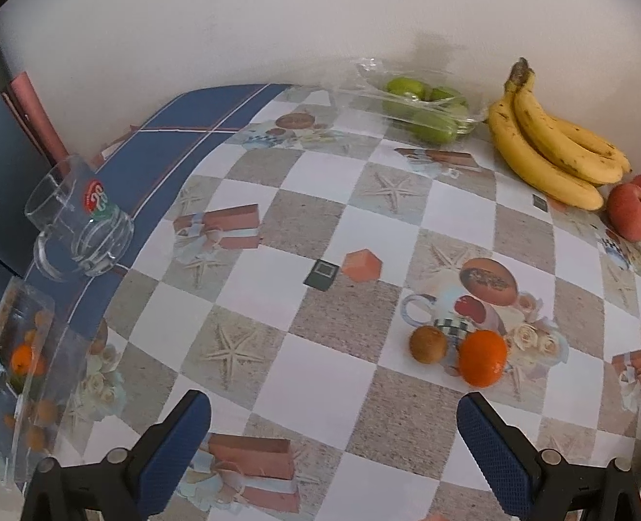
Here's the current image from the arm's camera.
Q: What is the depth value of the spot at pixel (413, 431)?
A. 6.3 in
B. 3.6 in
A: A
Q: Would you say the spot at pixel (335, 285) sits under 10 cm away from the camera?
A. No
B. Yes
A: A
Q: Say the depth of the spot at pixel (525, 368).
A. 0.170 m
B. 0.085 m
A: A
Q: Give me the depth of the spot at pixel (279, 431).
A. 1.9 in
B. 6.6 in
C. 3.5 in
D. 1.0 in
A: B
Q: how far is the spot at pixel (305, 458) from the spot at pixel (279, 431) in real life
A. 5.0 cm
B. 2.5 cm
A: B
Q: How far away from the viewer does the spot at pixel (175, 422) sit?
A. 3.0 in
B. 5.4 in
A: A
